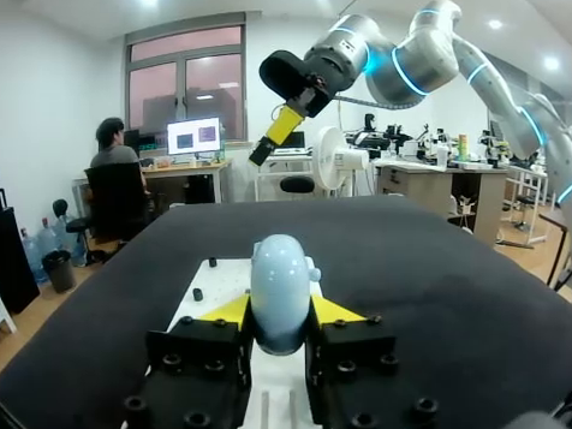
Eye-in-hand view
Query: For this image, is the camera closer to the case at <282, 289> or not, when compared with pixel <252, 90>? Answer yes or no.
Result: yes
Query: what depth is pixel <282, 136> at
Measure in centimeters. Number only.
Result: 26.7
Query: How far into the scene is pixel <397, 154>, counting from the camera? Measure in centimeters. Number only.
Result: 176.8
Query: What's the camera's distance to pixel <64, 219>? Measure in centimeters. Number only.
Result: 160.3
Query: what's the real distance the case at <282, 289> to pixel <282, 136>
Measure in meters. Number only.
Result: 0.207
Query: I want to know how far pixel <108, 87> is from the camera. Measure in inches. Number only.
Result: 89.9
